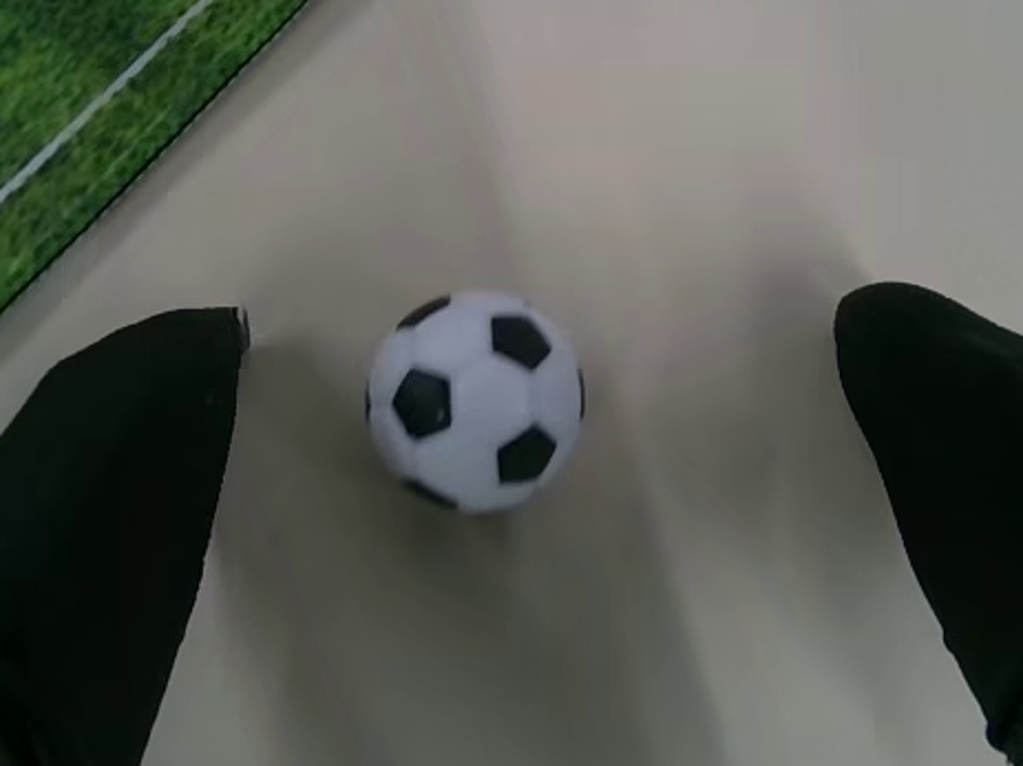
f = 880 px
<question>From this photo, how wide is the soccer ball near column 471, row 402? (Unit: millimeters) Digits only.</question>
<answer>24</answer>
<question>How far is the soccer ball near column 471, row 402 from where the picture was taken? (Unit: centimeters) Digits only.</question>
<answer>8.8</answer>
